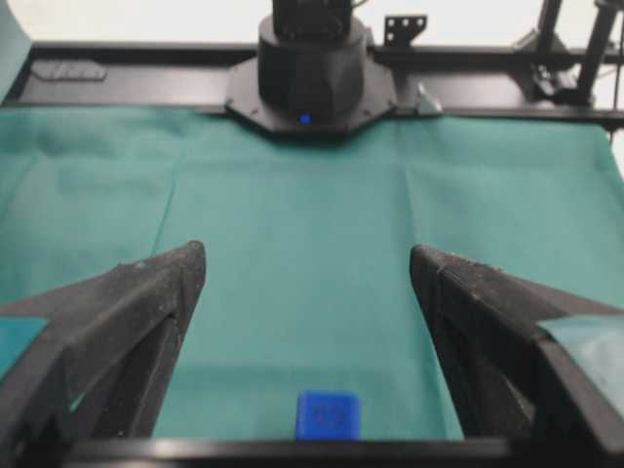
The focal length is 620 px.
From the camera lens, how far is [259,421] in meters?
0.432

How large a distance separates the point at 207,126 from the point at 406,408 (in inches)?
16.04

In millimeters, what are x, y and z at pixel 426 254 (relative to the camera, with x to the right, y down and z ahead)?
(31, 6, 154)

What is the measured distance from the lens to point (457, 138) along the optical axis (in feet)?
2.276

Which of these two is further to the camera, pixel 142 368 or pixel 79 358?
pixel 142 368

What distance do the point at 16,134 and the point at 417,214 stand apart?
0.457 meters

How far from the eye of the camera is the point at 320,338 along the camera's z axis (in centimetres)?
48.8

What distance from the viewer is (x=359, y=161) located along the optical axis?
2.185ft

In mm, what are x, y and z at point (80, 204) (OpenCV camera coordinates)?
(-218, -25, 611)

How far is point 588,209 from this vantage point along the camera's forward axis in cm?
61.0

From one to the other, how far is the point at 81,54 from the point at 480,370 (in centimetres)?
84.1

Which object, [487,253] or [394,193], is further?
[394,193]

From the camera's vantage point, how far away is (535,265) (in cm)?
55.0

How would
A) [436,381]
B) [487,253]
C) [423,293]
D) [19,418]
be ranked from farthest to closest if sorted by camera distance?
[487,253] > [436,381] > [423,293] > [19,418]

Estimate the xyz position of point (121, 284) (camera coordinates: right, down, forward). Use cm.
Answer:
(-3.5, 1.1, 12.0)

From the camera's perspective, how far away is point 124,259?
21.78 inches

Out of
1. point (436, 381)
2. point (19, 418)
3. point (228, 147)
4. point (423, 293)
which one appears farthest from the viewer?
point (228, 147)

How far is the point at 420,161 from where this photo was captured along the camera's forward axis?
0.666m

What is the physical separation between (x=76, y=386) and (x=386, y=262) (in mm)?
473

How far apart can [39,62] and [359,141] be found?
1.531 ft

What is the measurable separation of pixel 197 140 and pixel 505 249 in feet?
1.143

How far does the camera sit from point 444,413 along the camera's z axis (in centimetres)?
43.7

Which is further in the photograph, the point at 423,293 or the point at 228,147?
the point at 228,147
